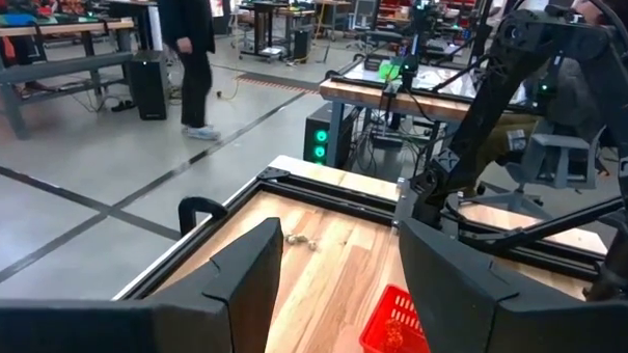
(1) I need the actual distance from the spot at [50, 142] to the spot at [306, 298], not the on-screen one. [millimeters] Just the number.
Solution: 3260
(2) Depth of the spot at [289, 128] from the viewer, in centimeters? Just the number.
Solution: 358.8
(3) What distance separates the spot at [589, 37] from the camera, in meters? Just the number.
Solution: 0.387
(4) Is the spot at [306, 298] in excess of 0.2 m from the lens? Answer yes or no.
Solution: Yes
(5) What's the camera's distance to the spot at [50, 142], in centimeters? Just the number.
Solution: 284.0
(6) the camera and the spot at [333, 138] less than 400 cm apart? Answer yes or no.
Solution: Yes
